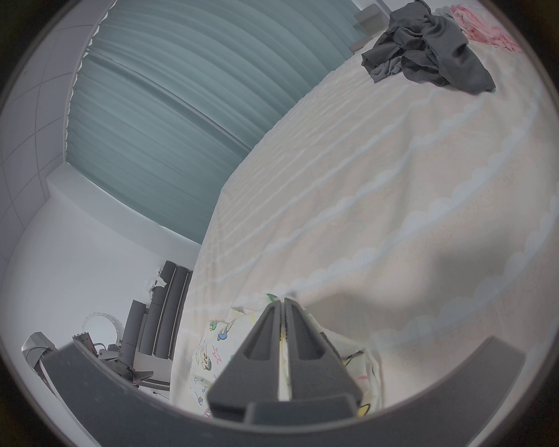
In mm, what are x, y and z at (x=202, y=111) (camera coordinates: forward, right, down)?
(1041, -673, -984)

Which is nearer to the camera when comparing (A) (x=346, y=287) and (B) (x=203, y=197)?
(A) (x=346, y=287)

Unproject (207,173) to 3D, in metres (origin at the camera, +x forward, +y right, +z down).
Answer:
(1.492, -0.777, -0.542)

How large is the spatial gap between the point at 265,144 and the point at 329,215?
0.772 meters

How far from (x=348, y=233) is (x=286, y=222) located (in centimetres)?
12.2

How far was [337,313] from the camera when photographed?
123 mm

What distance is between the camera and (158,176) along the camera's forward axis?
1417 mm

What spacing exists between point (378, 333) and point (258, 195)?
407 millimetres

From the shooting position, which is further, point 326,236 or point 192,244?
point 192,244

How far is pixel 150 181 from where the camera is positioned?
143.0 cm

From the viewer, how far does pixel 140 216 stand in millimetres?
1659

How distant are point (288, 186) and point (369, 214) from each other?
207mm

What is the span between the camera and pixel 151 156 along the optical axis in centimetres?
124.0

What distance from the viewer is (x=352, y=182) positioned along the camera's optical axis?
187mm

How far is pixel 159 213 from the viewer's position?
68.20 inches

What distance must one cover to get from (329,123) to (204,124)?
1309 mm

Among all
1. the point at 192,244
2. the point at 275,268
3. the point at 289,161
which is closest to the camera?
the point at 275,268

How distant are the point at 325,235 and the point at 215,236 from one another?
1.741ft

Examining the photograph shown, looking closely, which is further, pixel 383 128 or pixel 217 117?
pixel 217 117

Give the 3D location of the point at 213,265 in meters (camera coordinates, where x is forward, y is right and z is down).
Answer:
(0.449, -0.210, 0.131)

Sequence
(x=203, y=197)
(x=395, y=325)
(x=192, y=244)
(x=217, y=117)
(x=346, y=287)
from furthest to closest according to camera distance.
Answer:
(x=192, y=244) → (x=203, y=197) → (x=217, y=117) → (x=346, y=287) → (x=395, y=325)

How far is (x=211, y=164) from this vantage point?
141.8 cm

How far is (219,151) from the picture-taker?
4.362ft
